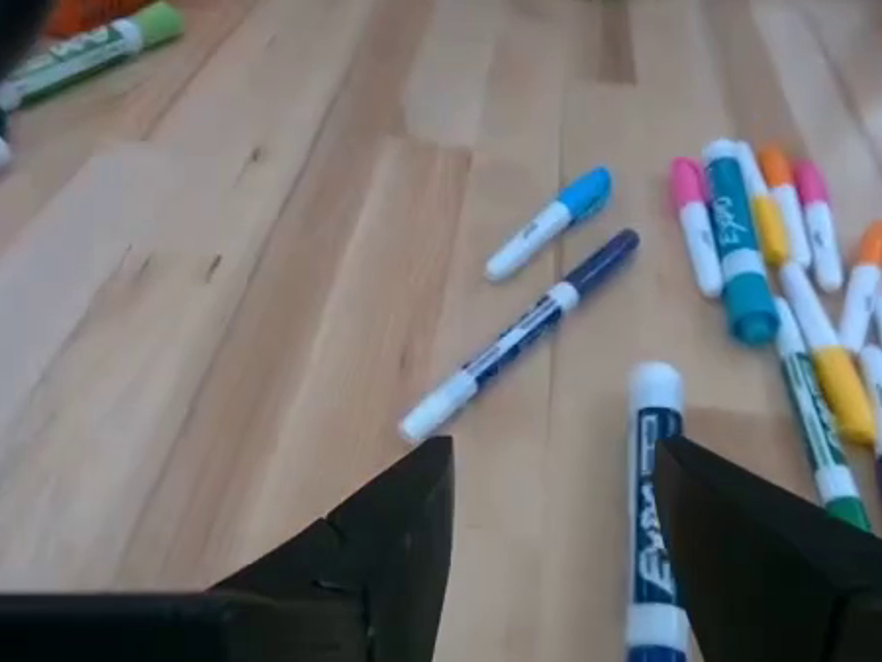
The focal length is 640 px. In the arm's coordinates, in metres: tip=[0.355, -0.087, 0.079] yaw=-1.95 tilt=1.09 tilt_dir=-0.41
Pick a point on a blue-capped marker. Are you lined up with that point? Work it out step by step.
Blue-capped marker: at (583, 198)
Going straight down, the gripper lands at: (524, 642)
Error right in the picture: about 0.029 m
Error up in the picture: about 0.184 m
Picture right, in the arm's axes = (cos(yaw), sin(yaw)) = (cos(-1.95), sin(-1.95)) = (-0.370, -0.929)
Picture up, in the arm's axes = (-sin(yaw), cos(yaw)) = (0.929, -0.370)
Move = error right * picture right + error up * picture up = 0.029 * (-0.370, -0.929) + 0.184 * (0.929, -0.370) = (0.160, -0.095) m
New position = tip + move = (0.355, -0.087) + (0.160, -0.095) = (0.515, -0.182) m
Distance to move = sqrt(0.160^2 + (-0.095)^2) = 0.186 m
Lined up (within 0.02 m)? 0.186 >= 0.02, so no
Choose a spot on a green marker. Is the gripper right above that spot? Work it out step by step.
Green marker: at (102, 47)
Going straight down, the gripper lands at: (524, 642)
Error right in the picture: about -0.217 m
Error up in the picture: about 0.283 m
Picture right, in the arm's axes = (cos(yaw), sin(yaw)) = (cos(-1.95), sin(-1.95)) = (-0.370, -0.929)
Picture up, in the arm's axes = (-sin(yaw), cos(yaw)) = (0.929, -0.370)
Move = error right * picture right + error up * picture up = -0.217 * (-0.370, -0.929) + 0.283 * (0.929, -0.370) = (0.343, 0.097) m
New position = tip + move = (0.355, -0.087) + (0.343, 0.097) = (0.698, 0.010) m
Distance to move = sqrt(0.343^2 + 0.097^2) = 0.356 m
Lined up (within 0.02 m)? 0.356 >= 0.02, so no
